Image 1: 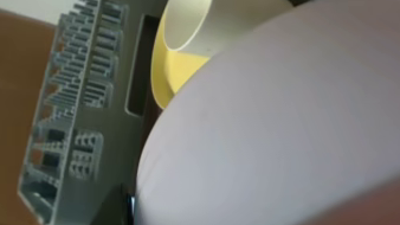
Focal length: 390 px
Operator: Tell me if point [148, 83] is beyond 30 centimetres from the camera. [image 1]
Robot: yes
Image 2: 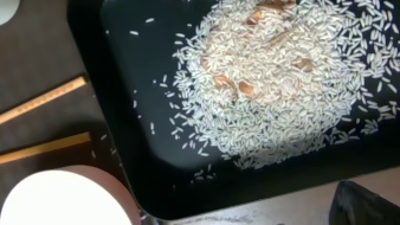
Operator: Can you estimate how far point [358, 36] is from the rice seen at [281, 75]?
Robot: about 5.7 centimetres
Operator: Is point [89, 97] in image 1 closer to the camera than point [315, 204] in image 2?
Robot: no
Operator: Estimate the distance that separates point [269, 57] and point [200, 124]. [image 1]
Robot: about 1.9 centimetres
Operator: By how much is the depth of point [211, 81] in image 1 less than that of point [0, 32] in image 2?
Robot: 23.5 centimetres
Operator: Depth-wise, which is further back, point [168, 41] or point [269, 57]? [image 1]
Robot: point [168, 41]
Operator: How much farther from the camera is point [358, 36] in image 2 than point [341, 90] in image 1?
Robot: 21.1 centimetres
